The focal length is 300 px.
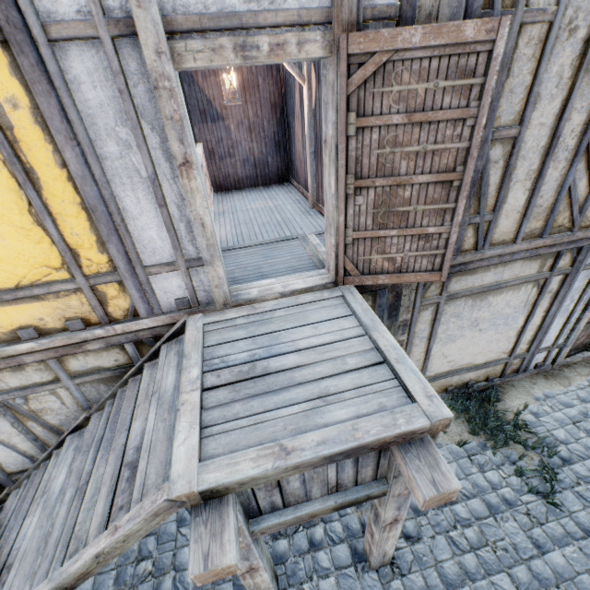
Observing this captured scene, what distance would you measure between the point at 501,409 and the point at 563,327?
6.02ft

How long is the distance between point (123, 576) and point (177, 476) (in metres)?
3.53

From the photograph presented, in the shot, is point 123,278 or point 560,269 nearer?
point 123,278

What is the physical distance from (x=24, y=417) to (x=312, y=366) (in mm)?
3578

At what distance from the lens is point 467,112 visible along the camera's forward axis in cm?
241

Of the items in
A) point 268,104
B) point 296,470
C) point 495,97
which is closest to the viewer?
point 296,470

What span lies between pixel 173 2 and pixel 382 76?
5.04 ft

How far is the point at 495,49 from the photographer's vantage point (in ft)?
7.16

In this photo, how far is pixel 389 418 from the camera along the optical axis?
6.63ft

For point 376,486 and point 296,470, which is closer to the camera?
point 296,470

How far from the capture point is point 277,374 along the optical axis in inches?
96.0

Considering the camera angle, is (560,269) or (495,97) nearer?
(495,97)

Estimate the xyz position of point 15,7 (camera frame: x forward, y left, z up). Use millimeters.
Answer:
(1793, 1701, 1745)

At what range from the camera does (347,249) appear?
3131 millimetres

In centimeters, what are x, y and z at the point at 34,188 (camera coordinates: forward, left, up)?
(231, 204, 84)

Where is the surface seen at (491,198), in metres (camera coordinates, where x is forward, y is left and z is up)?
(3.40, -2.27, 1.11)

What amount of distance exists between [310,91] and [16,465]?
6.90m

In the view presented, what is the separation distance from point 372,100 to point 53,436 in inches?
204

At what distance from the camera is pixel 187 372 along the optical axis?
8.15 feet

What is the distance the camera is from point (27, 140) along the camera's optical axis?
7.10 feet

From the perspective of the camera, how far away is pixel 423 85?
2314mm

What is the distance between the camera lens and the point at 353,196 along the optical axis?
2.82 meters

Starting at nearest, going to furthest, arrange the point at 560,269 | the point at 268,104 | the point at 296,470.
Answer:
the point at 296,470 → the point at 560,269 → the point at 268,104
